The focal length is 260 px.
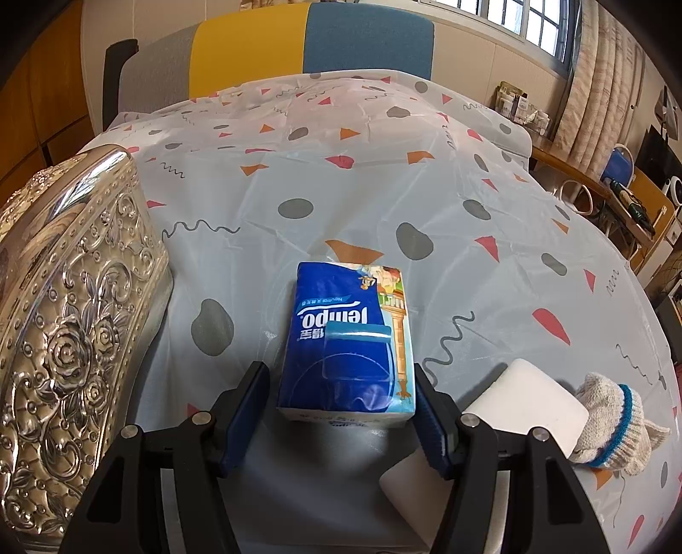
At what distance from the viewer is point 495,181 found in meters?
0.27

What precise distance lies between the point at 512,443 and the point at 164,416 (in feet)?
0.47

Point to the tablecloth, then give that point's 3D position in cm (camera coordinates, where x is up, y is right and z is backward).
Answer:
[341, 191], at (9.2, 0.6, -21.3)

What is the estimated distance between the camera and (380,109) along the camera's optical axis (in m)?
0.29

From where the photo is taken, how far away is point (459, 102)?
1.357ft

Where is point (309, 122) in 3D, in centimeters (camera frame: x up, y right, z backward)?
(25.7, -3.6, -31.9)

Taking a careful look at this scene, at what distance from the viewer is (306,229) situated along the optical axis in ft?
0.59

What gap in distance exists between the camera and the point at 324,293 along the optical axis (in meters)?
0.12

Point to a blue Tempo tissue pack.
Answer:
(348, 336)

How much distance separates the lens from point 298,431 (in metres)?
0.10

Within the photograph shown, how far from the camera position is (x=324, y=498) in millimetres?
83

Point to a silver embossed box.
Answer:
(64, 319)

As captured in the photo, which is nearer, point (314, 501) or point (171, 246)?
point (314, 501)

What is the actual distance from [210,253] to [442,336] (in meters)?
0.15

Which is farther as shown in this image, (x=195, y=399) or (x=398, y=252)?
(x=398, y=252)

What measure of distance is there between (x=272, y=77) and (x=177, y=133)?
415 millimetres

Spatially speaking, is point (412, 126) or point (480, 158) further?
point (480, 158)

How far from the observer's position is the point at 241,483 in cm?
8.4

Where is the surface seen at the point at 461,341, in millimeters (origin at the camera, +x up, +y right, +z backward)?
(-24, 71, -132)
